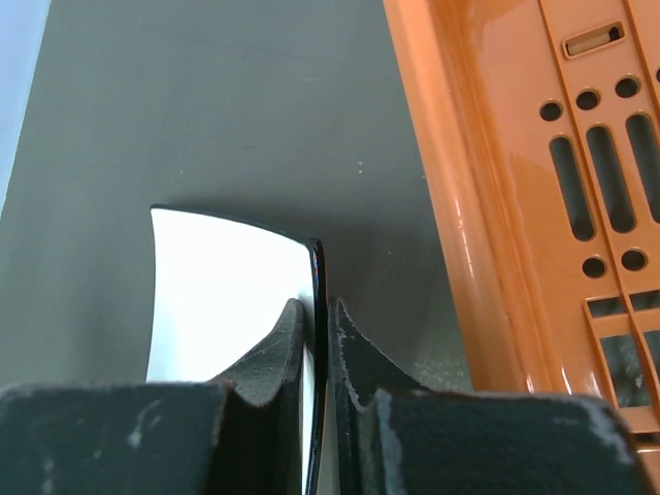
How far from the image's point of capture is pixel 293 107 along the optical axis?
0.873 ft

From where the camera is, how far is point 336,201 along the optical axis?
25.3 centimetres

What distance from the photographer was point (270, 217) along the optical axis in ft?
0.889

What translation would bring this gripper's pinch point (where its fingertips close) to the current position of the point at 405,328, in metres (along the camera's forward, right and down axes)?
(0.086, 0.048, 0.025)

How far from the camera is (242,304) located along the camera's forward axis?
203 mm

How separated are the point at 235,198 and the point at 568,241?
20.4cm

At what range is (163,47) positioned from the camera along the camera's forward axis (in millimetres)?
311

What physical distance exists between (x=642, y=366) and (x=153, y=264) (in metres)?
0.307

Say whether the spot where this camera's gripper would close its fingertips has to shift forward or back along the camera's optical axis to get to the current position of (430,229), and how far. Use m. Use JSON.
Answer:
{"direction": "forward", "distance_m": 0.082}

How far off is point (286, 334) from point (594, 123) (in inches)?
6.75

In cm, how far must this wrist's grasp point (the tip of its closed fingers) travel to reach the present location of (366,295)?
9.9

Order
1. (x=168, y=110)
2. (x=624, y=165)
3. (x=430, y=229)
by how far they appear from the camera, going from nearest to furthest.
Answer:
(x=624, y=165) → (x=430, y=229) → (x=168, y=110)

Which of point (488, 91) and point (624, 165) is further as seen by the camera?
point (488, 91)

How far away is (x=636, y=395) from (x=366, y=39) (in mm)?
236

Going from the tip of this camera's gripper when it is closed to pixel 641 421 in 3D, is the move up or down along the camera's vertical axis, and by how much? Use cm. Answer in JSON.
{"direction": "down", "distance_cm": 5.3}

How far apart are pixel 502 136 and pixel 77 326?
0.353 metres

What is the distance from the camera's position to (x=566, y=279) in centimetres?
18.5

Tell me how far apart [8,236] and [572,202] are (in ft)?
1.517

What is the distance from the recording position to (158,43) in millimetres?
313

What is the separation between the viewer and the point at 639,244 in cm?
17.5

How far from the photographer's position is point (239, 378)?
0.078 m

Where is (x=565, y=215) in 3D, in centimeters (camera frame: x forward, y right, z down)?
(18.5, 10.9, -1.7)

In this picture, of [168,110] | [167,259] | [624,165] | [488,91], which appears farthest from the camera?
[168,110]

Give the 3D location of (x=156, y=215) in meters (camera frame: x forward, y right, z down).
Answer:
(0.300, -0.129, -0.027)

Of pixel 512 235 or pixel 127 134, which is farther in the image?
pixel 127 134

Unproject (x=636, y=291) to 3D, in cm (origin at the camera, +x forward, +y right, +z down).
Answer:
(17.5, 13.4, 1.8)

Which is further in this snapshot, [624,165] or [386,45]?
[386,45]
